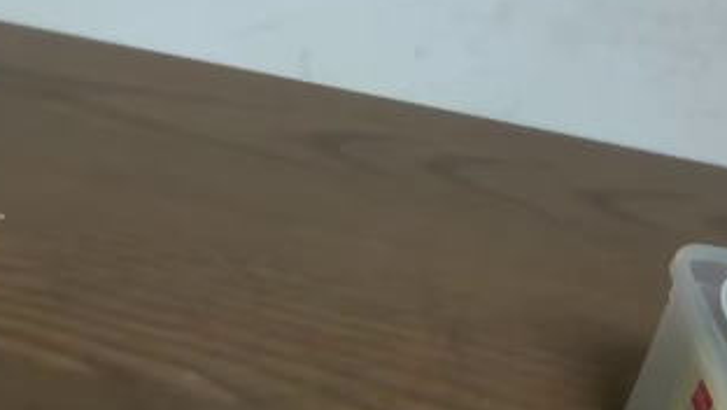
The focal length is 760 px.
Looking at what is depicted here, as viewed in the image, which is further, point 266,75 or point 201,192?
point 266,75

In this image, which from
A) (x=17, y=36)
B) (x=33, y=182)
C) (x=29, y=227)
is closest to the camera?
(x=29, y=227)

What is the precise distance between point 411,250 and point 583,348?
0.107 meters

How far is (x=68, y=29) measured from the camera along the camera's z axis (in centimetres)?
59.9

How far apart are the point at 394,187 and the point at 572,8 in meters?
0.200

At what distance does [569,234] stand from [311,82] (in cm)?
24.1

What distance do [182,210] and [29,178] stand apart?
8.9 cm

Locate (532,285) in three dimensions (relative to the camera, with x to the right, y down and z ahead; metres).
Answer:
(0.095, 0.045, 0.430)

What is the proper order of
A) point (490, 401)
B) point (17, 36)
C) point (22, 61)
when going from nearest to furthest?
1. point (490, 401)
2. point (22, 61)
3. point (17, 36)

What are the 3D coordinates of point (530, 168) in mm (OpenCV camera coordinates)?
(121, -26, 556)

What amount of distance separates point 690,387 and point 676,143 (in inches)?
15.36

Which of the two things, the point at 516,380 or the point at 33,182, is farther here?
the point at 33,182

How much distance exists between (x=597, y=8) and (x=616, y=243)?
0.603 ft

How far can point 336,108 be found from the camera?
0.577m

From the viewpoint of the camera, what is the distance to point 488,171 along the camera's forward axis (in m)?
0.539

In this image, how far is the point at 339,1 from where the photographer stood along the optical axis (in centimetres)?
56.9

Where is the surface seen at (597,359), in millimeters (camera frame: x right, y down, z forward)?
(118, 79, 387)

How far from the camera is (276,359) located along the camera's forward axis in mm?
341

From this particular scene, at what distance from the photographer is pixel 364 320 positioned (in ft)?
1.237

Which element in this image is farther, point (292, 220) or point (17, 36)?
point (17, 36)

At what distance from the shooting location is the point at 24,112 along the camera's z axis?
482 millimetres

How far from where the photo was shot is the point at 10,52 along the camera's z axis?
1.816 feet

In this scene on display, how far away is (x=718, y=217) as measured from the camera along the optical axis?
1.787 ft
